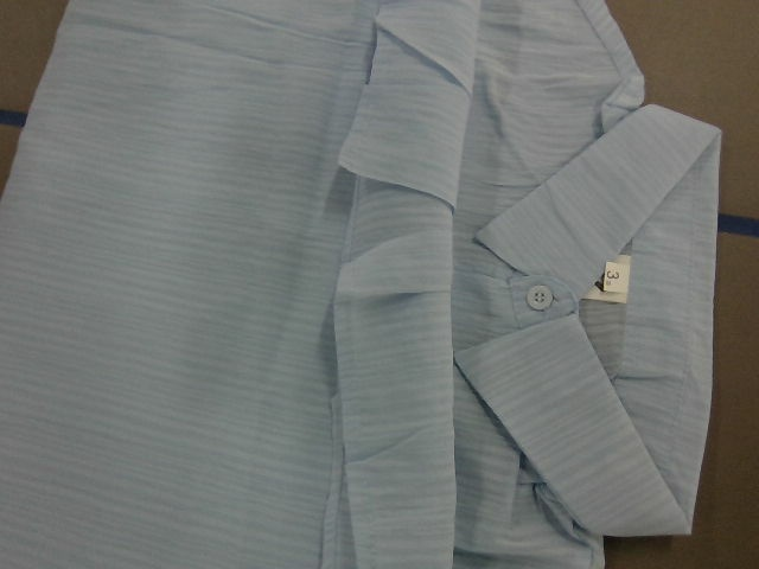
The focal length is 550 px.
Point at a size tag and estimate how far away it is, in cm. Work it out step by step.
Location: (610, 289)
Edges: (605, 300), (610, 261)
Span in the image = √((610 − 605)² + (300 − 261)²) = 39 px
Physical span ≈ 2.0 cm
Depth = focal length × physical span / span in the image = 550 × 2.0 / 39 = 28.2 cm
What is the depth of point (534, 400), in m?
0.263
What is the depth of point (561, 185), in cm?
28.9
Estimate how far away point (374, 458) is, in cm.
24.9
